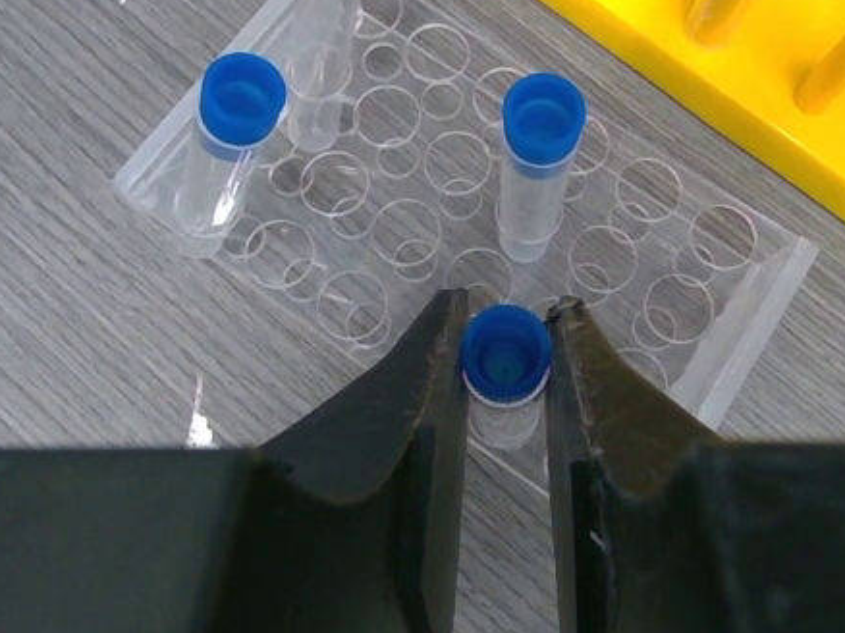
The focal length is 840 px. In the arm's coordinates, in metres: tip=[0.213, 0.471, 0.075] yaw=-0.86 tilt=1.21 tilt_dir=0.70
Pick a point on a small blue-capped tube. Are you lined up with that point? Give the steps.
Small blue-capped tube: at (504, 336)
Where the gripper would land if it went straight down: (498, 364)
Offset right in the image: about 0.000 m
Offset up in the image: about -0.009 m, ignoring height (the point only appears above the landing spot because of the viewpoint)
Image right, in the arm's axes = (cos(yaw), sin(yaw)) = (cos(-0.86), sin(-0.86)) = (0.652, -0.758)
Image up, in the arm's axes = (-sin(yaw), cos(yaw)) = (0.758, 0.652)
Move = offset right * image right + offset up * image up = 0.000 * (0.652, -0.758) + (-0.009) * (0.758, 0.652) = (-0.007, -0.006) m
Target = tip + move = (0.213, 0.471) + (-0.007, -0.006) = (0.206, 0.465) m
Distance to move = sqrt((-0.007)^2 + (-0.006)^2) = 0.009 m
Lined up (within 0.02 m)? 0.009 < 0.02, so yes
